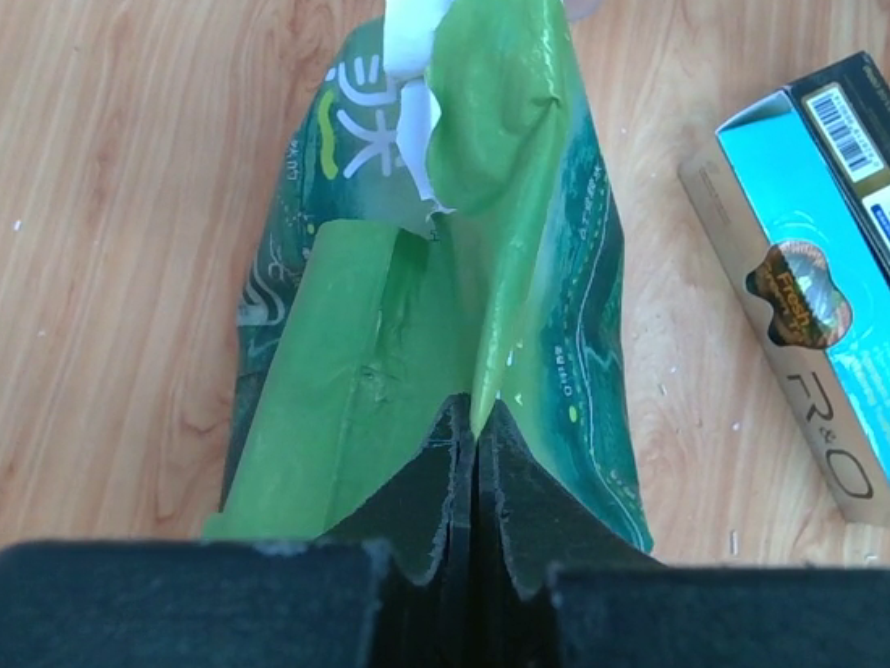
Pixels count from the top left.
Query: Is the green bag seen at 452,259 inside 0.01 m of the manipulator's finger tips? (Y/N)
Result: N
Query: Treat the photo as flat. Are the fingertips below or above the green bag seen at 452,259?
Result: below
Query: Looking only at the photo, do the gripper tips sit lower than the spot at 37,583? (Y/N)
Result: N
